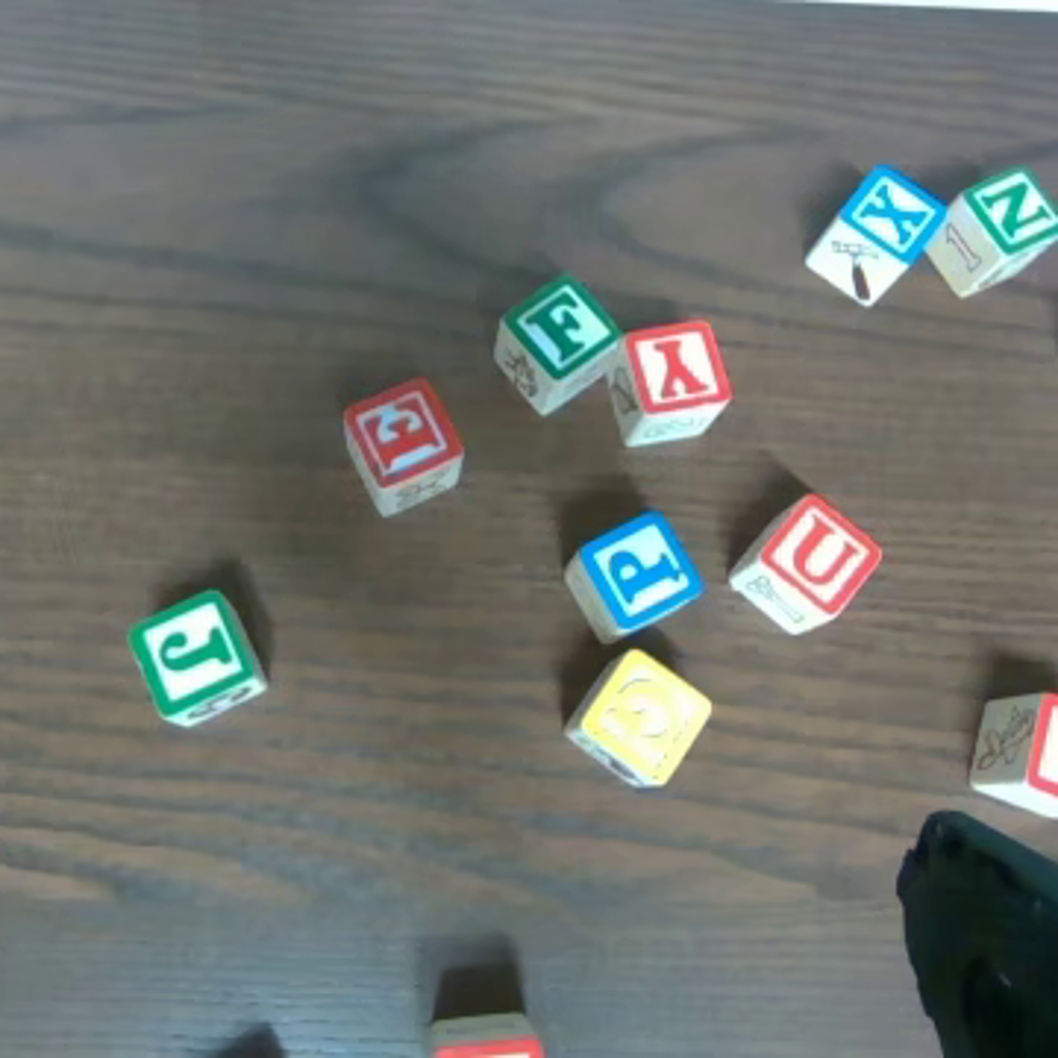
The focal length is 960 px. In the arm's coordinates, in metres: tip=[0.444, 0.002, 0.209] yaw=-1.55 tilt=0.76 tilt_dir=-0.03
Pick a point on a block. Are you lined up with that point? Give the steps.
Block: at (1053, 759)
Where the gripper would land, going straight down: (392, 841)
Offset right in the image: about 0.197 m
Offset up in the image: about 0.025 m
Image right, in the arm's axes = (cos(yaw), sin(yaw)) = (cos(-1.55), sin(-1.55)) = (0.021, -1.000)
Image up, in the arm's axes = (-sin(yaw), cos(yaw)) = (1.000, 0.021)
Move = offset right * image right + offset up * image up = 0.197 * (0.021, -1.000) + 0.025 * (1.000, 0.021) = (0.029, -0.196) m
Goal = tip + move = (0.444, 0.002) + (0.029, -0.196) = (0.473, -0.194) m
Distance to move = sqrt(0.029^2 + (-0.196)^2) = 0.198 m
Lined up (within 0.02 m)? 0.198 >= 0.02, so no
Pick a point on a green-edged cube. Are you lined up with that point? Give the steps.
Green-edged cube: at (189, 645)
Where the gripper would land, going straight down: (392, 841)
Offset right in the image: about -0.063 m
Offset up in the image: about 0.055 m
Image right, in the arm's axes = (cos(yaw), sin(yaw)) = (cos(-1.55), sin(-1.55)) = (0.021, -1.000)
Image up, in the arm's axes = (-sin(yaw), cos(yaw)) = (1.000, 0.021)
Move = offset right * image right + offset up * image up = -0.063 * (0.021, -1.000) + 0.055 * (1.000, 0.021) = (0.054, 0.064) m
Goal = tip + move = (0.444, 0.002) + (0.054, 0.064) = (0.498, 0.066) m
Distance to move = sqrt(0.054^2 + 0.064^2) = 0.084 m
Lined up (within 0.02 m)? 0.084 >= 0.02, so no
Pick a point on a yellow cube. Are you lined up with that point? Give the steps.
Yellow cube: at (636, 724)
Where the gripper would land, going straight down: (392, 841)
Offset right in the image: about 0.071 m
Offset up in the image: about 0.035 m
Image right, in the arm's axes = (cos(yaw), sin(yaw)) = (cos(-1.55), sin(-1.55)) = (0.021, -1.000)
Image up, in the arm's axes = (-sin(yaw), cos(yaw)) = (1.000, 0.021)
Move = offset right * image right + offset up * image up = 0.071 * (0.021, -1.000) + 0.035 * (1.000, 0.021) = (0.036, -0.070) m
Goal = tip + move = (0.444, 0.002) + (0.036, -0.070) = (0.480, -0.068) m
Distance to move = sqrt(0.036^2 + (-0.070)^2) = 0.079 m
Lined up (within 0.02 m)? 0.079 >= 0.02, so no
